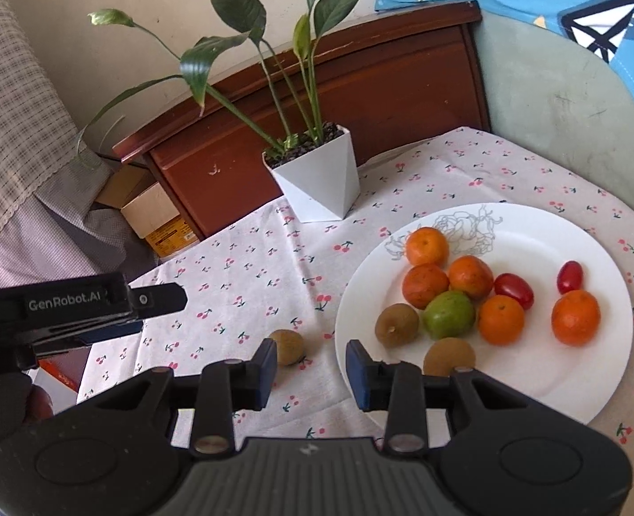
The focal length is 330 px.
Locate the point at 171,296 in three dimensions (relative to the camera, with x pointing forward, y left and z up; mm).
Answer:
(179, 85, -22)

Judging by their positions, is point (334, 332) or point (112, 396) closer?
point (112, 396)

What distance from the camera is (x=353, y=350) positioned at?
11.8cm

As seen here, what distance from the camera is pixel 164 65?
621 millimetres

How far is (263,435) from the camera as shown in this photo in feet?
0.64

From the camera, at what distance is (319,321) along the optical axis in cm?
25.4

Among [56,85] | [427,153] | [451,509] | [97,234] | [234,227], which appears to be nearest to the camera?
[451,509]

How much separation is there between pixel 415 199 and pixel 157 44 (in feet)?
2.25

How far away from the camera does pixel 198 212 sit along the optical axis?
0.42m

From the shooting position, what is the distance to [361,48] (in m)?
0.33

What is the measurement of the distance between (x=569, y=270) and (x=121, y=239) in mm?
629

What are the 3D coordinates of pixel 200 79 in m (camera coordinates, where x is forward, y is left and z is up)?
(0.156, 0.063, 0.099)

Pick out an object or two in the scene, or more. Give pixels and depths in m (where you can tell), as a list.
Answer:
- kiwi (286, 347): 0.223 m
- plate (588, 370)

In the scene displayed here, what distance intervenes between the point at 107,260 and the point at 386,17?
578mm

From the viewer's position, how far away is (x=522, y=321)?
160 millimetres

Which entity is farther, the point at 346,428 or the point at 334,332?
the point at 334,332

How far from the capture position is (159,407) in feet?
0.22

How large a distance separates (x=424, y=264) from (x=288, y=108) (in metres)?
0.25
